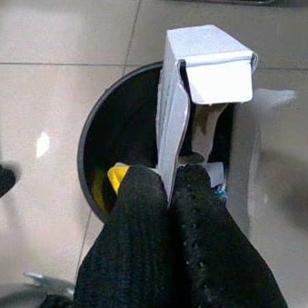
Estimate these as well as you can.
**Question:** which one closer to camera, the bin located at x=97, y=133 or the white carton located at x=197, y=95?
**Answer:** white carton

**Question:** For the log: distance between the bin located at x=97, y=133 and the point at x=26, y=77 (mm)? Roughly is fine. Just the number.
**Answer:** 472

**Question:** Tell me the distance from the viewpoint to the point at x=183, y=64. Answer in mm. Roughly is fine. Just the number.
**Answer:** 79

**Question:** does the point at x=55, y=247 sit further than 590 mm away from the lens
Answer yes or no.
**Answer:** yes

